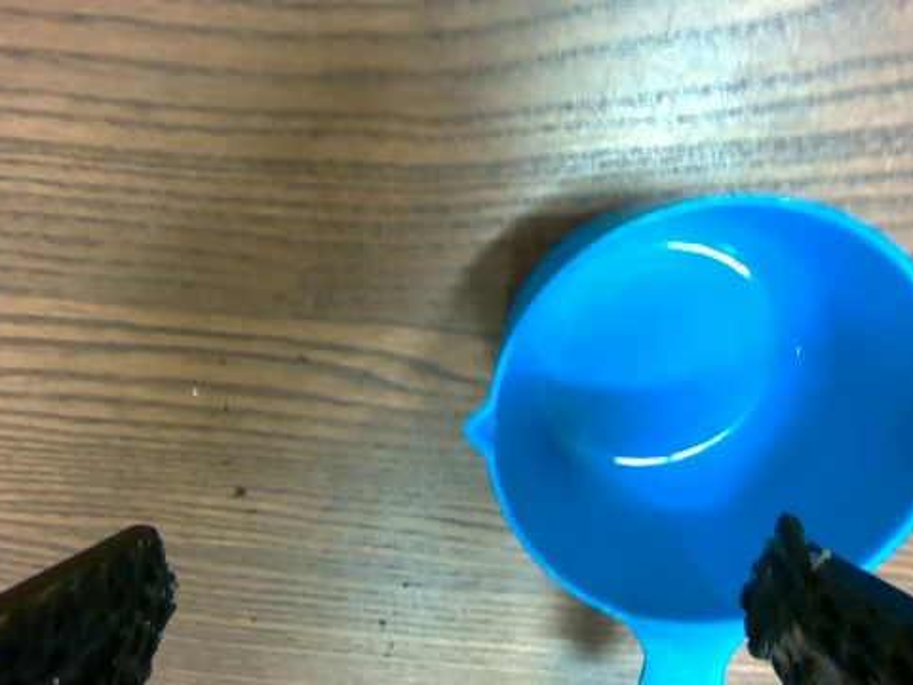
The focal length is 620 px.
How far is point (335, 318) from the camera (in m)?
0.16
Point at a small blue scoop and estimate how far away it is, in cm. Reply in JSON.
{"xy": [729, 381], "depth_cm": 15.9}
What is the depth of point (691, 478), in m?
0.16
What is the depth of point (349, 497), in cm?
17.7
